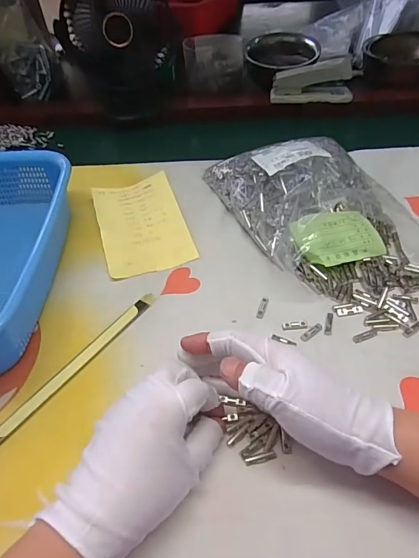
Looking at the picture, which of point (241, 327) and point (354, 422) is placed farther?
point (241, 327)

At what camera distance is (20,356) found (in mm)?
354

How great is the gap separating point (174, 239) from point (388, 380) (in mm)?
264

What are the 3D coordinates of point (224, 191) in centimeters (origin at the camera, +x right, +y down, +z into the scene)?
(1.8, -11.0, 48.3)

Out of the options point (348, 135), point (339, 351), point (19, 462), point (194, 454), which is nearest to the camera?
point (194, 454)

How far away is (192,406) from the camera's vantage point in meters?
0.27

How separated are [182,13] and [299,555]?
92.9cm

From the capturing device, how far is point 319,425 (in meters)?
0.23

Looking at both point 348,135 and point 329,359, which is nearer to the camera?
point 329,359

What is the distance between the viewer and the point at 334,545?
0.832 feet

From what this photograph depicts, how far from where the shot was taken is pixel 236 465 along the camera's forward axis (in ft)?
0.94

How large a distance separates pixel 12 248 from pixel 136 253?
15.1 centimetres

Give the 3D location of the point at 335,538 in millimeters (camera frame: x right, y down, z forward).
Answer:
(83, 172, 256)

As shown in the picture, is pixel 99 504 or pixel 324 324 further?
pixel 324 324

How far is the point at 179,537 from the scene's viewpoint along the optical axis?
25.8 cm

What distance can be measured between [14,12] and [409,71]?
67.1 cm

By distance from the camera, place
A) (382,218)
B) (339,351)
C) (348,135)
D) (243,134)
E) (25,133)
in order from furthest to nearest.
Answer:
1. (243,134)
2. (348,135)
3. (25,133)
4. (382,218)
5. (339,351)

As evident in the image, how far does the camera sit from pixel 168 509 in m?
0.24

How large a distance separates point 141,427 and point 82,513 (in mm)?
56

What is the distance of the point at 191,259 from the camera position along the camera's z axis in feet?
1.40

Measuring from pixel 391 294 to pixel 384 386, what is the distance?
10.1 centimetres

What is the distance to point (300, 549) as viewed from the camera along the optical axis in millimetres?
252

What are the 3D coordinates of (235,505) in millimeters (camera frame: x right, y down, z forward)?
(18, 158, 268)
